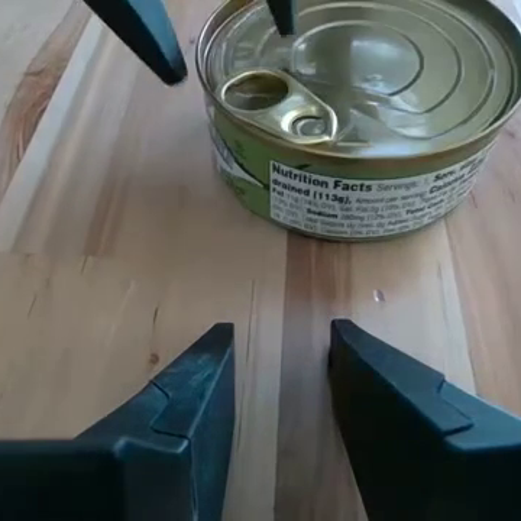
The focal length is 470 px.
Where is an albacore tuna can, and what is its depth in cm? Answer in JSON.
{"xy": [361, 107], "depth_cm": 11.4}
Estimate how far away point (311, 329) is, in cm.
11.6
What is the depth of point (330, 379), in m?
0.106
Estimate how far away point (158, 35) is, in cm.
12.1
